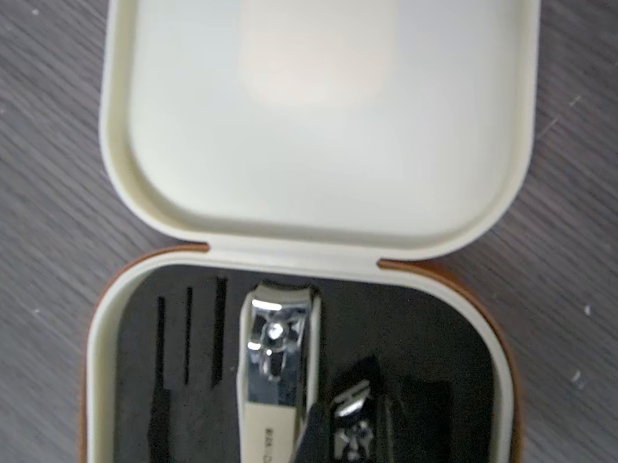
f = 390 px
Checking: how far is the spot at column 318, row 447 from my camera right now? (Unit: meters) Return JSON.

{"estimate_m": 0.08}

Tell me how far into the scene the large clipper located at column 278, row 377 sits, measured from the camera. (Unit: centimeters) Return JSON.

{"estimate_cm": 10}

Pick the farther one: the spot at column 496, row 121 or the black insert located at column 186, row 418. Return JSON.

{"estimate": "black insert located at column 186, row 418"}

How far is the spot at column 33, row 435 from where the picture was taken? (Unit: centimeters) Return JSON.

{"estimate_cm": 14}

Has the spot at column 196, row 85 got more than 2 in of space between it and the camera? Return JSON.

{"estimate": true}

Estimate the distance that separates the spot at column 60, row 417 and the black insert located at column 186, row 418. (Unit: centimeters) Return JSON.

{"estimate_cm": 5}

